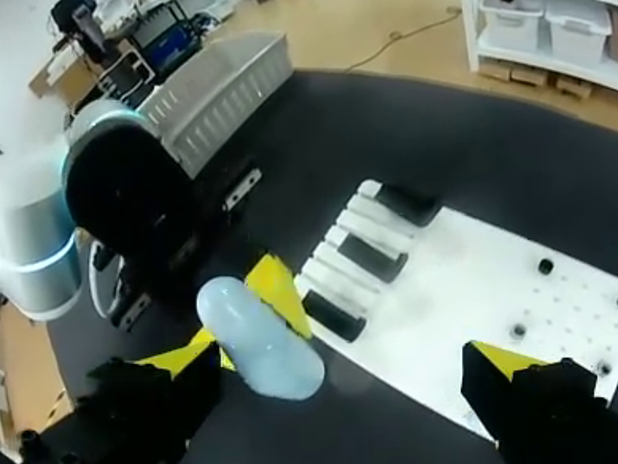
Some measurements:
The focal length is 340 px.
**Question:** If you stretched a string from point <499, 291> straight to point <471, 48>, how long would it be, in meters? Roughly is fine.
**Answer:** 1.61 m

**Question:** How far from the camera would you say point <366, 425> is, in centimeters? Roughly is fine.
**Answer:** 23 cm

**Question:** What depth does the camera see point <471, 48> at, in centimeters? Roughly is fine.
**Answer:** 135 cm

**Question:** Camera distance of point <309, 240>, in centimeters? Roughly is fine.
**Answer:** 34 cm

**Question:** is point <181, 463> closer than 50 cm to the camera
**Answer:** yep

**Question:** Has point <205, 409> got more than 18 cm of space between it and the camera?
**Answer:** nope

